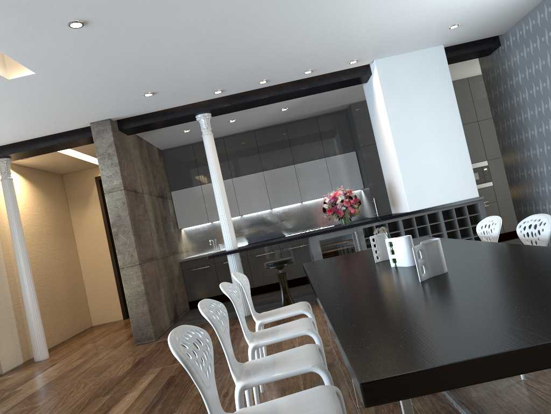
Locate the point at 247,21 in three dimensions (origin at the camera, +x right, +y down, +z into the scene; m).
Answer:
(-0.26, -1.68, 4.34)

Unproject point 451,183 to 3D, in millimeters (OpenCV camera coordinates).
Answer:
(2307, -314, 6248)

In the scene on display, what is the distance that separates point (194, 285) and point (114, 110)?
3647mm

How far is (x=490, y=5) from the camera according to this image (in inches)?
207

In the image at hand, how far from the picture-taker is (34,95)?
4988 millimetres

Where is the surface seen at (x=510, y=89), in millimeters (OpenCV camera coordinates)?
(3247, -1622, 6582)

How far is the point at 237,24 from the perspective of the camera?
14.3ft

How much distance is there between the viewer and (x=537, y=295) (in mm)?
1532

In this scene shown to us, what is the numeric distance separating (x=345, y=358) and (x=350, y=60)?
5.31m

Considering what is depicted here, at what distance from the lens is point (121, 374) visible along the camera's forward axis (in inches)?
190

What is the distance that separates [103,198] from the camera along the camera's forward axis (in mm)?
9293

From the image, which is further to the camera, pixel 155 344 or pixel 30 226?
pixel 30 226

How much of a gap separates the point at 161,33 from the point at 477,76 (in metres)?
6.41

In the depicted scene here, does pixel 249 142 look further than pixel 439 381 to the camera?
Yes

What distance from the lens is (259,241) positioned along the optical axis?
916cm

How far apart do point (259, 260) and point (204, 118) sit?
2.90 metres

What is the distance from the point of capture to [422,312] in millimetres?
1638

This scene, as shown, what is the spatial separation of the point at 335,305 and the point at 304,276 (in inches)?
254

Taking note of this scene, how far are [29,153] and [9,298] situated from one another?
81.6 inches

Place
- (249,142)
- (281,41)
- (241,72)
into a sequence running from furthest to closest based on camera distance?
(249,142), (241,72), (281,41)

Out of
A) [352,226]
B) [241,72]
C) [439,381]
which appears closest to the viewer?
[439,381]

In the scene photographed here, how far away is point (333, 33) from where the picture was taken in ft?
16.7

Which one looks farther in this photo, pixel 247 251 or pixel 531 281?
pixel 247 251
